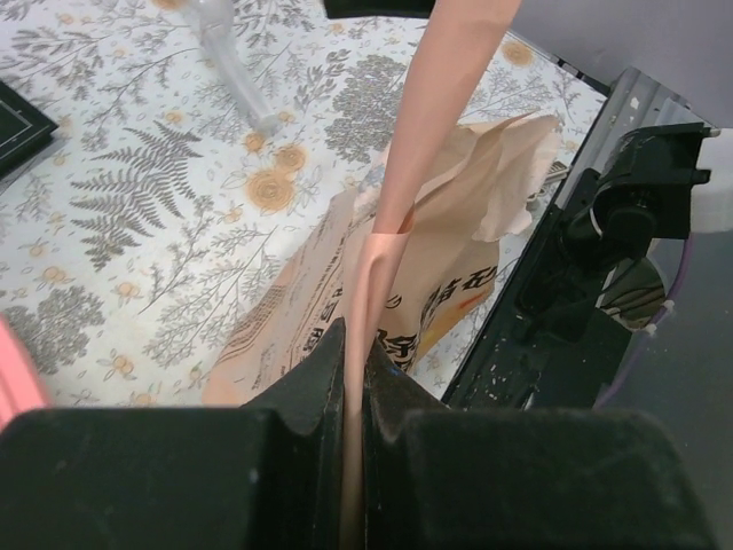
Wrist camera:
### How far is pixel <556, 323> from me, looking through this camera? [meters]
0.424 meters

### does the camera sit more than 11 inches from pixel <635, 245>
yes

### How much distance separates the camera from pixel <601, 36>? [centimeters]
55.8 centimeters

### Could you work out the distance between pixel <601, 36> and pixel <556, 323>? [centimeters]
39.1 centimeters

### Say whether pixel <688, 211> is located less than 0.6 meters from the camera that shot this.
yes

